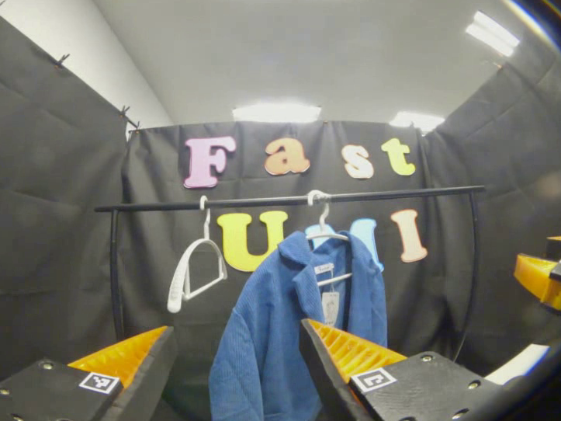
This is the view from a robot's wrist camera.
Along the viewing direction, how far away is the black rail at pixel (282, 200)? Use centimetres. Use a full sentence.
The distance between the lens and the black rail at pixel (282, 200) is 51.3 cm.
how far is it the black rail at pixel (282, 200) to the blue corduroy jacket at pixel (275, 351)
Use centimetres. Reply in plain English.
Straight-line distance, the black rail at pixel (282, 200) to the blue corduroy jacket at pixel (275, 351): 32.7 cm.
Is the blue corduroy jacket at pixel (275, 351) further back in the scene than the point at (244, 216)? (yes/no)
No.
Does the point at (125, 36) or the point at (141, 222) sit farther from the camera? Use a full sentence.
Depth comparison of the point at (125, 36) and the point at (141, 222): the farther is the point at (125, 36).
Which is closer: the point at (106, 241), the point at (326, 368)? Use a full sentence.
For the point at (106, 241) versus the point at (326, 368), closer to the camera is the point at (326, 368).
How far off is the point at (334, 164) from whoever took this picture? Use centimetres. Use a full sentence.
The camera sees the point at (334, 164) at a depth of 122.7 cm.
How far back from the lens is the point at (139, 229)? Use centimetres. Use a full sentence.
From the lens, the point at (139, 229) is about 107.5 cm away.
